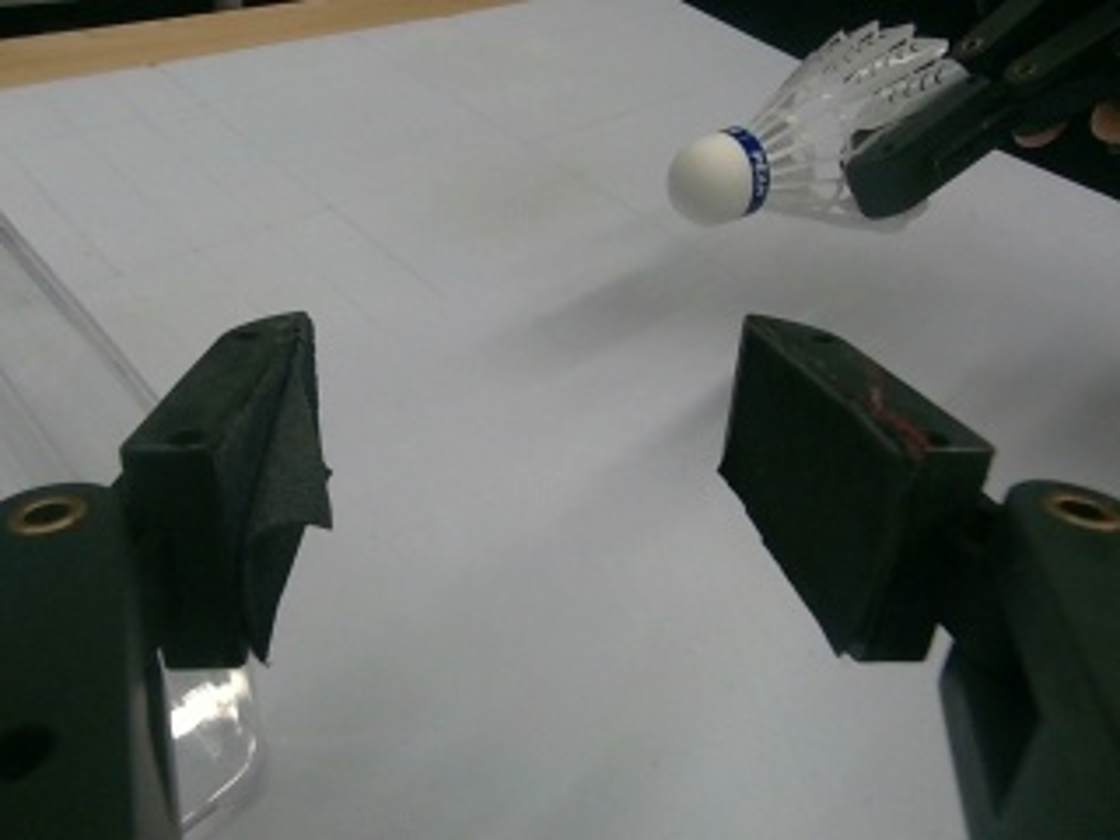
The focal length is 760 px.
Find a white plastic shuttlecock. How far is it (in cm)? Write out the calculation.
Location: (771, 162)
Edges: (717, 222), (947, 50)
Apparent span = sqrt((947 - 717)^2 + (222 - 50)^2) = 287 px
True span ≈ 7.9 cm
Depth = focal length * true span / apparent span = 760 * 7.9 / 287 = 20.9 cm
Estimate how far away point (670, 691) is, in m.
0.187
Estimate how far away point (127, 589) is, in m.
0.064
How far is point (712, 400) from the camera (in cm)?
26.6
